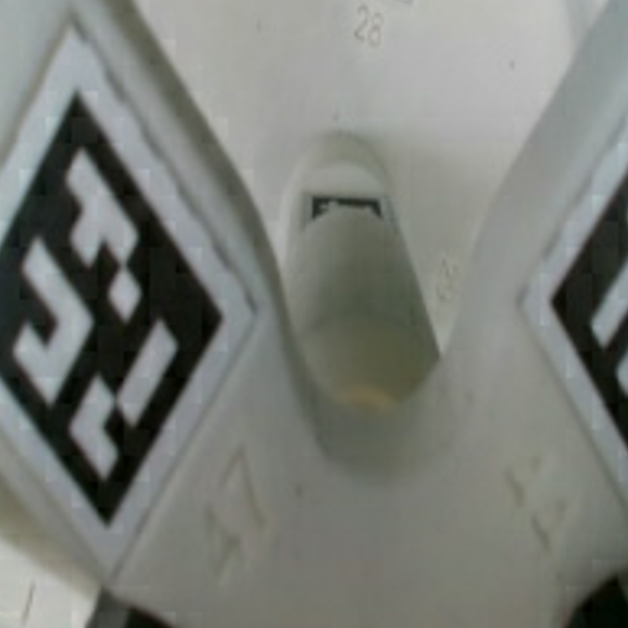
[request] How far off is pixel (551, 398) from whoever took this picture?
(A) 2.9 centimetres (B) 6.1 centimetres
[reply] B
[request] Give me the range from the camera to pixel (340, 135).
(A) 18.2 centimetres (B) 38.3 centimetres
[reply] A
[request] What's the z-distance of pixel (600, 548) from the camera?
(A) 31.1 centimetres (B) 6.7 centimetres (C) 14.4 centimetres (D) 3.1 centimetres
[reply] B
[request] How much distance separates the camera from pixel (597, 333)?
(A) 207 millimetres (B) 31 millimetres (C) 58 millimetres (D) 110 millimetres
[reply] C
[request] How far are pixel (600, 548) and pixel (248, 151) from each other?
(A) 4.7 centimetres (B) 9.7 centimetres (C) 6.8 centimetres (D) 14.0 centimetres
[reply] D
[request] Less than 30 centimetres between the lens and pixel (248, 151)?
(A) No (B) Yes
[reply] B
